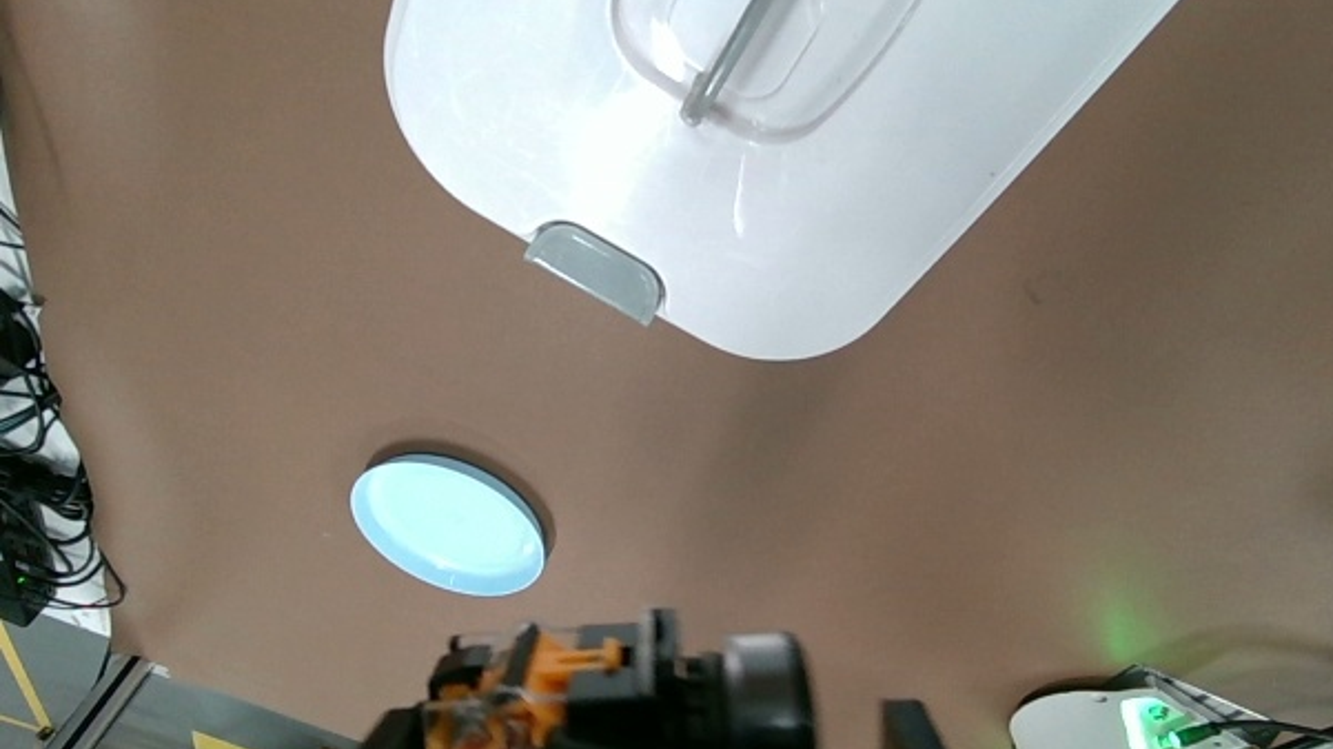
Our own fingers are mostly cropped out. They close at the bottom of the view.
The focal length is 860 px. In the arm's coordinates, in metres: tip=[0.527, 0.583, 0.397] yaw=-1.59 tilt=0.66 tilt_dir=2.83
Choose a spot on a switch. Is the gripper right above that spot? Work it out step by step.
Switch: at (522, 732)
Going straight down, the gripper lands at: (812, 158)
Gap right in the picture ≈ -0.016 m
Gap up in the picture ≈ 0.025 m (as if seen from straight overhead; perspective puts the point's pixel below the landing spot)
Picture right, in the arm's axes = (cos(yaw), sin(yaw)) = (cos(-1.59), sin(-1.59)) = (-0.019, -1.000)
Picture up, in the arm's axes = (-sin(yaw), cos(yaw)) = (1.000, -0.019)
Move = gap right × picture right + gap up × picture up = -0.016 × (-0.019, -1.000) + 0.025 × (1.000, -0.019) = (0.025, 0.016) m
Target = tip + move = (0.527, 0.583) + (0.025, 0.016) = (0.552, 0.599) m
Distance to move = √(0.025² + 0.016²) = 0.030 m
Lined up (within 0.02 m)? 0.030 ≥ 0.02, so no
